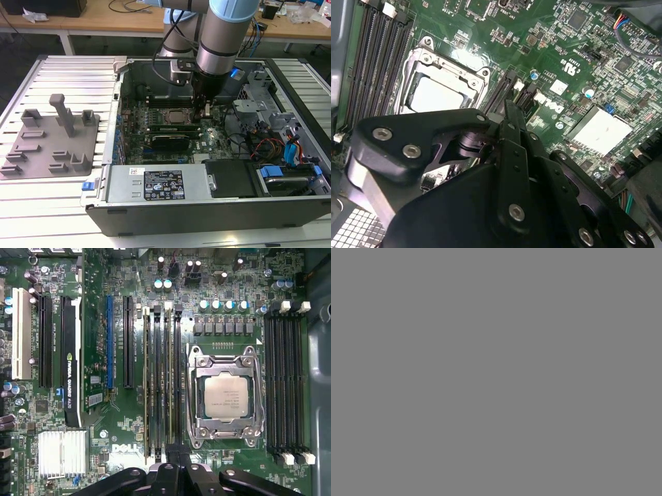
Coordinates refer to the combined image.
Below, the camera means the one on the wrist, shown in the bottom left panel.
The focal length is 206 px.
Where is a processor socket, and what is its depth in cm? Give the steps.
Location: (223, 397)
Edges: (185, 396), (261, 394)
Size in the image = sqrt((261 - 185)**2 + (396 - 394)**2) = 76 px
Real size ~ 7.6 cm
Distance from the camera = focal length * real size / size in the image = 206 * 7.6 / 76 = 20.6 cm
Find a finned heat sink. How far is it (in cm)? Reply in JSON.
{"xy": [62, 452], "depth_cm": 19.1}
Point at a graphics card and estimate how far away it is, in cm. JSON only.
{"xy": [69, 351], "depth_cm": 13.6}
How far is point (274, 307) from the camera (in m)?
0.192
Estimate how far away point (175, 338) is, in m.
0.206
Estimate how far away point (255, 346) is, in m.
0.211
